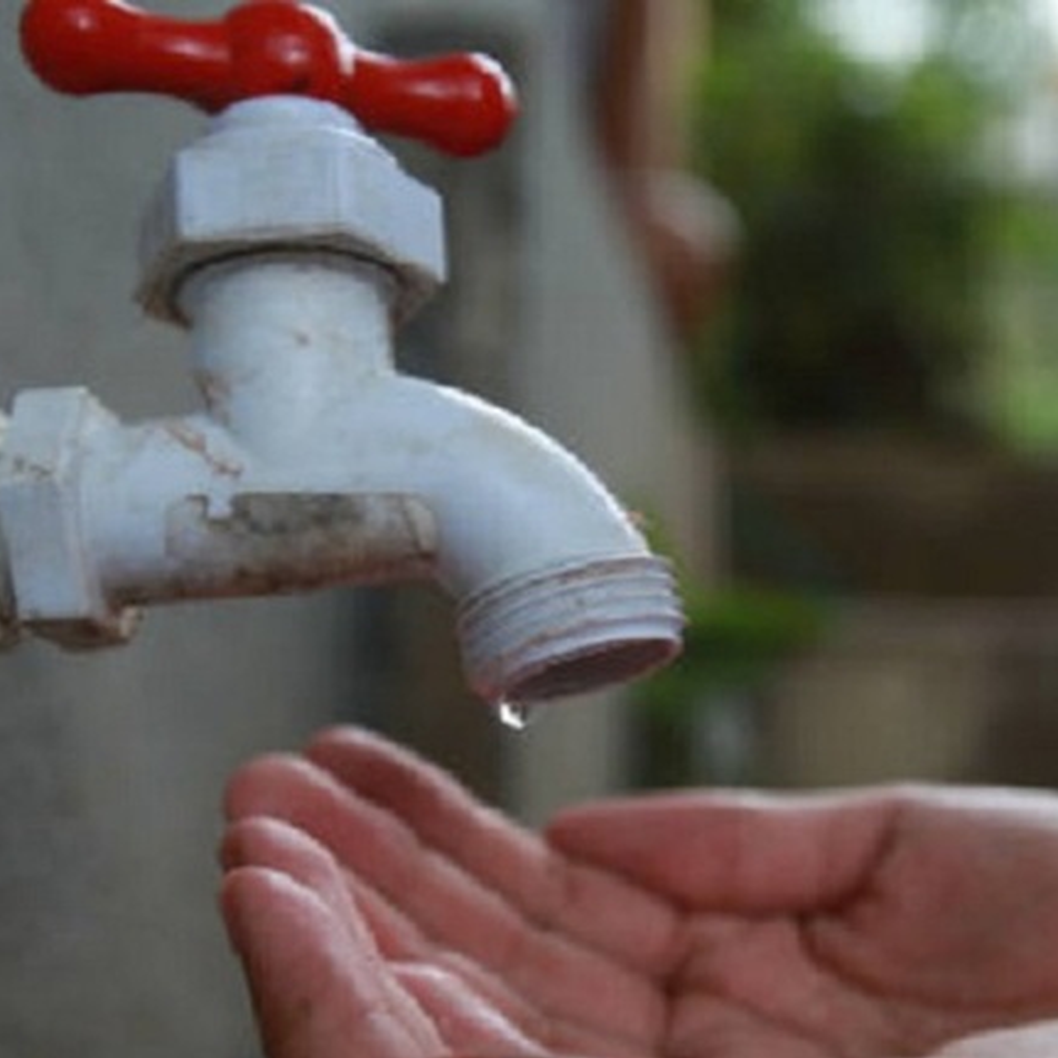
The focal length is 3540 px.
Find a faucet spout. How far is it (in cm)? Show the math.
Pixel: (445, 460)
Edges: (200, 273), (656, 666)
Apparent span = sqrt((656 - 200)^2 + (666 - 273)^2) = 602 px
Real span ≈ 7.0 cm
Depth = focal length * real span / apparent span = 3540 * 7.0 / 602 = 41.2 cm
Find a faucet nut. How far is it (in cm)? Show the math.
Pixel: (288, 202)
Edges: (153, 202), (438, 202)
Apparent span = 438 - 153 = 285 px
Real span ≈ 3.3 cm
Depth = focal length * real span / apparent span = 3540 * 3.3 / 285 = 41.0 cm
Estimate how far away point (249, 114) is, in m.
0.415
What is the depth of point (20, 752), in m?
0.502
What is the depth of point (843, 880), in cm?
55.0
